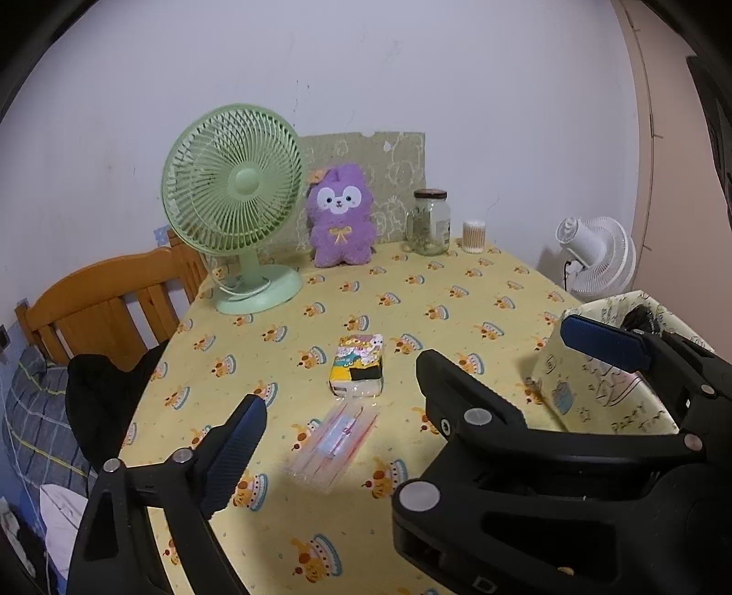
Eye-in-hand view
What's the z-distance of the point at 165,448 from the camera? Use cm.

21.4 cm.

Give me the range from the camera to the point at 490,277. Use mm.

490 mm.

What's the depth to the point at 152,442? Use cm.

21.6 cm.

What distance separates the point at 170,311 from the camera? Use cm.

60.7 cm.

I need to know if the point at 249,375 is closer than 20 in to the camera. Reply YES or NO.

YES.

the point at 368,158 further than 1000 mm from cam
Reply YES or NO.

NO.

